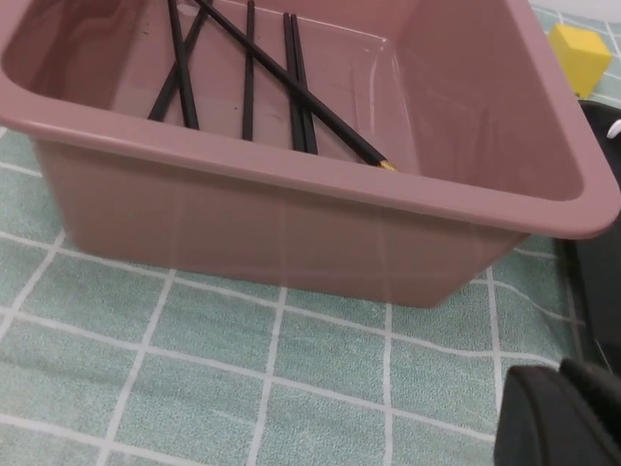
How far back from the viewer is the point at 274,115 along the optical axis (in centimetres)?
38.6

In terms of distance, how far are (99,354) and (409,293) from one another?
131 mm

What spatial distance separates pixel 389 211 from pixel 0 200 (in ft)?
0.546

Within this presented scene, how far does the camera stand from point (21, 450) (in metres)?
0.210

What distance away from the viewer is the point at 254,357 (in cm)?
26.0

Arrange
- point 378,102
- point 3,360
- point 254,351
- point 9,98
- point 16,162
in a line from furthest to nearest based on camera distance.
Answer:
point 378,102
point 16,162
point 254,351
point 3,360
point 9,98

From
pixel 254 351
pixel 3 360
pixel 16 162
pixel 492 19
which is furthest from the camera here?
pixel 492 19

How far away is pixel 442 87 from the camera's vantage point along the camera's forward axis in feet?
1.281

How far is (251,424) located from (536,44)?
8.48 inches

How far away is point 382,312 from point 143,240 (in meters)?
0.109

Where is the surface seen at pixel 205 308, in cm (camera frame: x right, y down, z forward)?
(-4.3, 3.1, 27.1)

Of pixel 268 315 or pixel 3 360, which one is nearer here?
pixel 3 360

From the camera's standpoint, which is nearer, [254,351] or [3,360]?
[3,360]

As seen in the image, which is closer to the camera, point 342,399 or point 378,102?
point 342,399

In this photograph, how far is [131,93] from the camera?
0.364 m

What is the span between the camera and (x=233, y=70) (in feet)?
1.338

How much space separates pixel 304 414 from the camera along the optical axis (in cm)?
24.8

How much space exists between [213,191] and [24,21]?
8.6cm

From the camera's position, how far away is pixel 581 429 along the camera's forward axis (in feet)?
0.313

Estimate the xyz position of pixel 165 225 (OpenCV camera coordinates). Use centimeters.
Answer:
(-5.4, -0.3, 24.9)

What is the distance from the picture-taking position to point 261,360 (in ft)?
0.853

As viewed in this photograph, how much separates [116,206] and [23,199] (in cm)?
7.1

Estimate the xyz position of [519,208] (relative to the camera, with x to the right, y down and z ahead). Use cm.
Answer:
(7.0, -0.8, 22.8)
